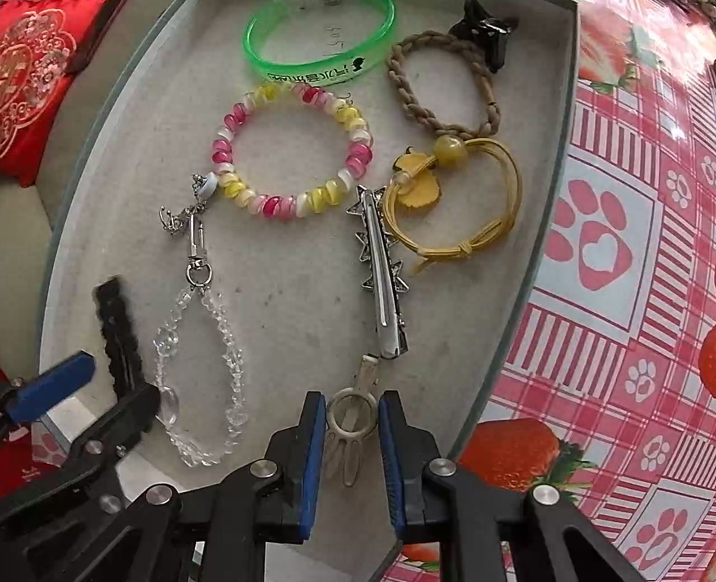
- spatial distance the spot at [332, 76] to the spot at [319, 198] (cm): 5.9
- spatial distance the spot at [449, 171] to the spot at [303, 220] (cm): 6.0
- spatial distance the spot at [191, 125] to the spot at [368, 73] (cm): 9.2
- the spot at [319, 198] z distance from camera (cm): 12.5
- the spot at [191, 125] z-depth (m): 0.149
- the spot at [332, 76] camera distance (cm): 12.9
